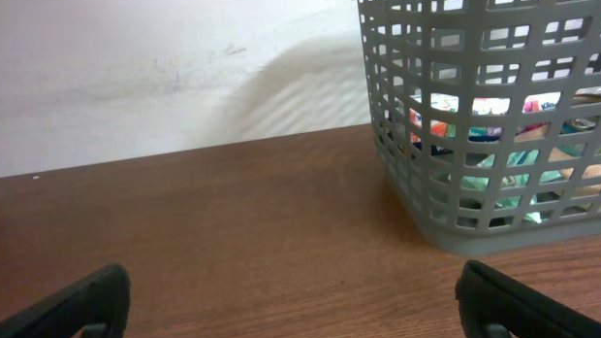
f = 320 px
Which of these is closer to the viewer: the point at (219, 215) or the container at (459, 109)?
That would be the container at (459, 109).

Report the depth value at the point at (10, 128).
57.6 cm from the camera.

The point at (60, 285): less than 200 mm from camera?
no

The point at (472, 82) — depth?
Maybe 20.8 cm.

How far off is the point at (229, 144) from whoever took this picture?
It's roughly 61.9 cm from the lens.

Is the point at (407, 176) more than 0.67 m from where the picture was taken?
no

